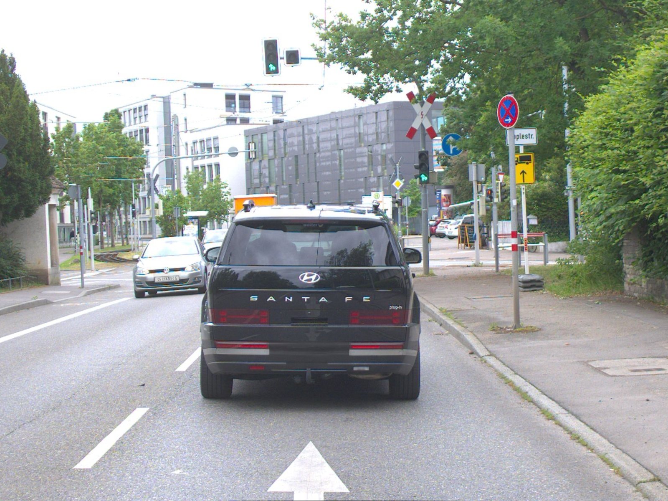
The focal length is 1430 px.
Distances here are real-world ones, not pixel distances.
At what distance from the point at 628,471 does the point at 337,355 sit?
302 cm

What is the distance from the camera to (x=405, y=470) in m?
9.05

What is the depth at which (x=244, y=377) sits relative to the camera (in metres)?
11.2

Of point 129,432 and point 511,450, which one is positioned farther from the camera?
point 129,432

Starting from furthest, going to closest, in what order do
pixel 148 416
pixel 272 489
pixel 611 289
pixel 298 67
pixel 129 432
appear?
pixel 298 67 → pixel 611 289 → pixel 148 416 → pixel 129 432 → pixel 272 489

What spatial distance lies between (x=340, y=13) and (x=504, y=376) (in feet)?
66.6

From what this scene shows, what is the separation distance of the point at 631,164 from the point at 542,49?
430 inches

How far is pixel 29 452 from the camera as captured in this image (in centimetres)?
963

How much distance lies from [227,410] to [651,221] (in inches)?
405

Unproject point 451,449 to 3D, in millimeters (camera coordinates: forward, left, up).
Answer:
(9946, -814, -1375)

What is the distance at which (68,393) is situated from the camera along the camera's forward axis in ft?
43.0

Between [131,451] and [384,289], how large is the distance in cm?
255

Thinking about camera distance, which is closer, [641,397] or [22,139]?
[641,397]

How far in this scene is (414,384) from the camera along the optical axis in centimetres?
1161

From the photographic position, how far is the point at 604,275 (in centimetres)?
2519

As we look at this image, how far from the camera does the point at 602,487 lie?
8454mm

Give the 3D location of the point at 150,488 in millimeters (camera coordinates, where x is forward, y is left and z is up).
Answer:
(8390, 1078, -1387)

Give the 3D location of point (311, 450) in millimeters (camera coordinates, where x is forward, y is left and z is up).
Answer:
(9786, 153, -1355)

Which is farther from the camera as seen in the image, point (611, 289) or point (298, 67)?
point (298, 67)

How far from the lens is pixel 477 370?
1531 cm

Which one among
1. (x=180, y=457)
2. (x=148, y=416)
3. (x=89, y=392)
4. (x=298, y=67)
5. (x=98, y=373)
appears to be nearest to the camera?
(x=180, y=457)

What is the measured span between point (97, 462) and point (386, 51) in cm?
2508

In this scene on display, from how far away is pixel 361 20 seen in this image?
36.2m
